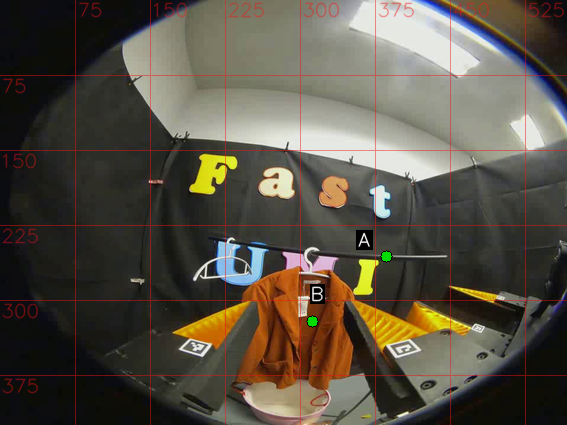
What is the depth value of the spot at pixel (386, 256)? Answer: 0.46 m
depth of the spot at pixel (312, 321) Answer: 0.58 m
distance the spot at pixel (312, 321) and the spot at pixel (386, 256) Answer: 0.39 m
